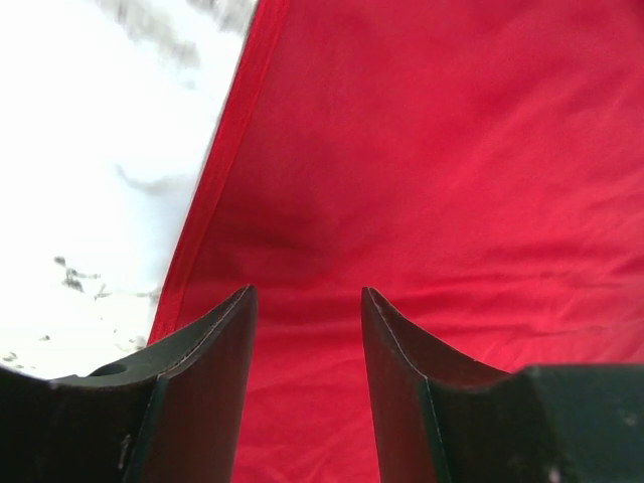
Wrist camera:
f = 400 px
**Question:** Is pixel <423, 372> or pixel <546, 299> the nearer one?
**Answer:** Pixel <423, 372>.

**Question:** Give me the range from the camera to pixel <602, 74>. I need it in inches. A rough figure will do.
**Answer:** 7in.

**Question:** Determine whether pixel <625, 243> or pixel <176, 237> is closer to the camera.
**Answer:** Pixel <176, 237>.

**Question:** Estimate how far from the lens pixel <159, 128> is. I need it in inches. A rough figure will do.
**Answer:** 5in.

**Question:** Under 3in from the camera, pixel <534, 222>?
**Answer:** Nope.

